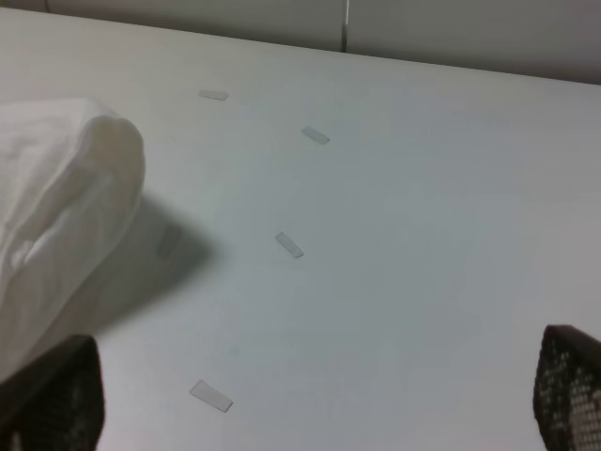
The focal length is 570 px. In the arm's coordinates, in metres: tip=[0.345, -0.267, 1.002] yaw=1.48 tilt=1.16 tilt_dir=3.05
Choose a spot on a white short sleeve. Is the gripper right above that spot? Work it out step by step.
White short sleeve: pixel (56, 198)
Spot straight below the gripper: below the image
Gap right in the image ≈ -0.161 m
Gap up in the image ≈ 0.228 m
Image right, in the arm's axes = (cos(yaw), sin(yaw)) = (cos(1.48), sin(1.48)) = (0.091, 0.996)
Image up, in the arm's axes = (-sin(yaw), cos(yaw)) = (-0.996, 0.091)
Move = gap right * image right + gap up * image up = -0.161 * (0.091, 0.996) + 0.228 * (-0.996, 0.091) = (-0.242, -0.140) m
Target = tip + move = (0.345, -0.267) + (-0.242, -0.140) = (0.103, -0.407) m
Distance to move = sqrt((-0.242)^2 + (-0.140)^2) = 0.280 m
Lined up (within 0.02 m)? 0.280 >= 0.02, so no
